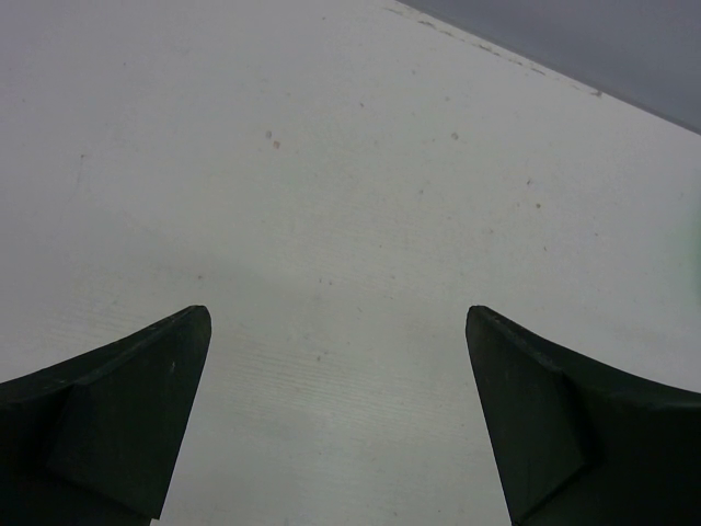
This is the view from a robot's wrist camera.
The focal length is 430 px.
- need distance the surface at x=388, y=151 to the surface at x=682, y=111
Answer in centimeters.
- 44.6 centimeters
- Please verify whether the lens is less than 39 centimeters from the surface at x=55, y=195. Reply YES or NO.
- YES
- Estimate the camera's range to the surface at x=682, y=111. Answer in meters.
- 0.558 meters
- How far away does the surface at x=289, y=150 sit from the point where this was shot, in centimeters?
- 36.2 centimeters
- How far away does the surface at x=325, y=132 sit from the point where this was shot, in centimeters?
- 38.0 centimeters
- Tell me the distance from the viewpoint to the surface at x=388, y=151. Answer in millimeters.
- 393 millimeters
